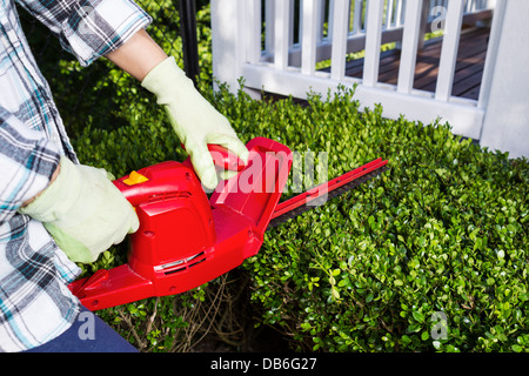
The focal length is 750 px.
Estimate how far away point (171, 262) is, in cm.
106.2
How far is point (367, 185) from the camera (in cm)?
131.9
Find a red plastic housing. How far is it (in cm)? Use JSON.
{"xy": [189, 227], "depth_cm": 105.1}
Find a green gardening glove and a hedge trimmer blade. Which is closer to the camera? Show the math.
Green gardening glove: at (193, 119), depth ~ 109.8 cm
Hedge trimmer blade: at (326, 192), depth ~ 124.3 cm
Compare the depths: 109.8 < 124.3
Closer to the camera: green gardening glove
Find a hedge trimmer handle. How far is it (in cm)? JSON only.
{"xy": [225, 158], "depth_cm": 107.2}
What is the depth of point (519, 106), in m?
1.477
